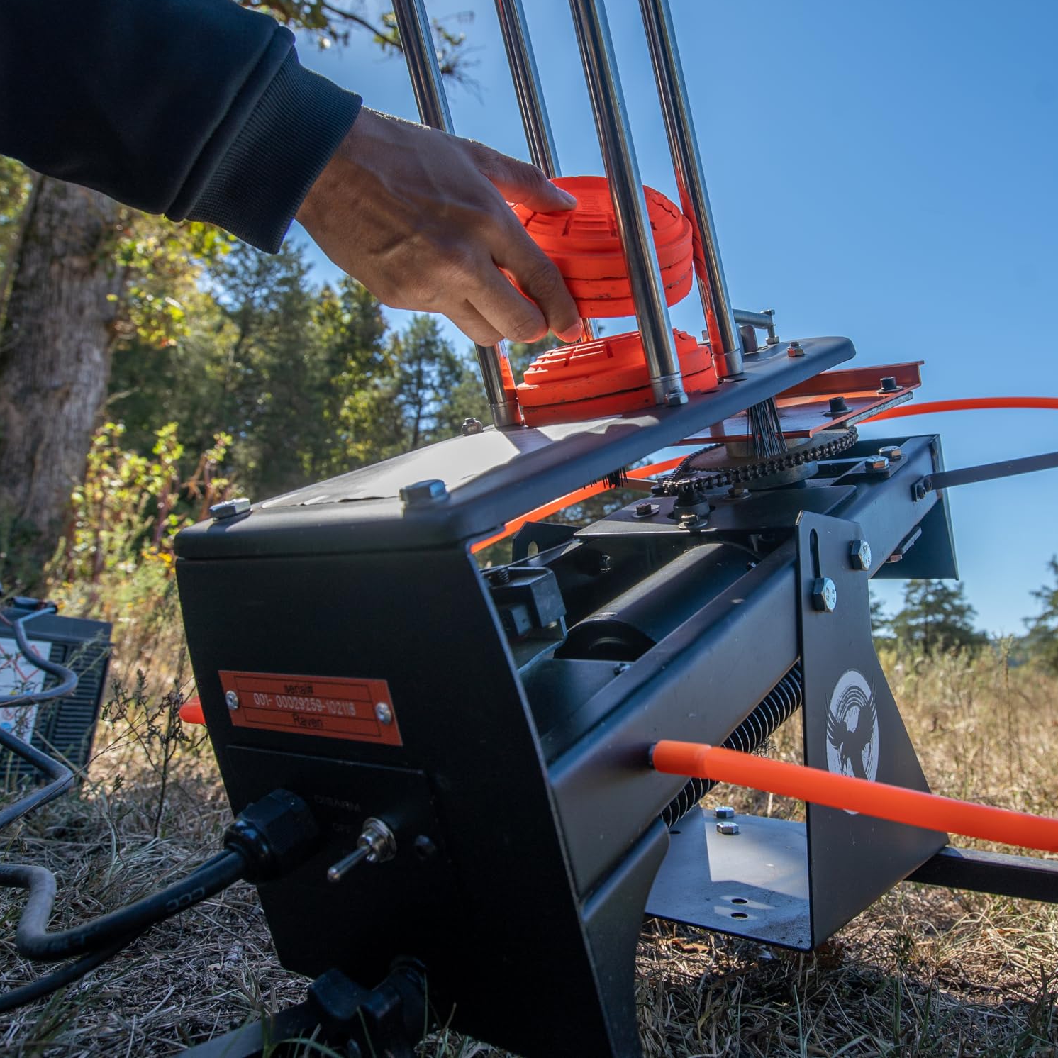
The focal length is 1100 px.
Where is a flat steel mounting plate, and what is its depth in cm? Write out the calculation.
Location: (491, 472)
Edges: (180, 554), (849, 352)
Span in the image = √((849 − 180)² + (554 − 352)²) = 699 px
Actual span ≈ 35.0 cm
Depth = focal length × actual span ÷ span in the image = 1100 × 35.0 ÷ 699 = 55.1 cm
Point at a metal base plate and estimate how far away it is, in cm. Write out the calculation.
Location: (737, 878)
Edges: (663, 864), (810, 895)
Span in the image = √((810 − 663)² + (895 − 864)²) = 150 px
Actual span ≈ 10.9 cm
Depth = focal length × actual span ÷ span in the image = 1100 × 10.9 ÷ 150 = 79.9 cm
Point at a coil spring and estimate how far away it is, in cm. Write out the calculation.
Location: (747, 737)
Edges: (664, 822), (803, 664)
Span in the image = √((803 − 664)² + (822 − 664)²) = 210 px
Actual span ≈ 13.5 cm
Depth = focal length × actual span ÷ span in the image = 1100 × 13.5 ÷ 210 = 70.7 cm
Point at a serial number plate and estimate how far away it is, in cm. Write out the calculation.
Location: (313, 706)
Edges: (225, 693), (394, 717)
Span in the image = √((394 − 225)² + (717 − 693)²) = 171 px
Actual span ≈ 8.5 cm
Depth = focal length × actual span ÷ span in the image = 1100 × 8.5 ÷ 171 = 54.7 cm
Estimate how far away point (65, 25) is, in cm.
55.4
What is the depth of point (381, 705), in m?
0.523
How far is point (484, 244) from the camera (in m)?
0.644
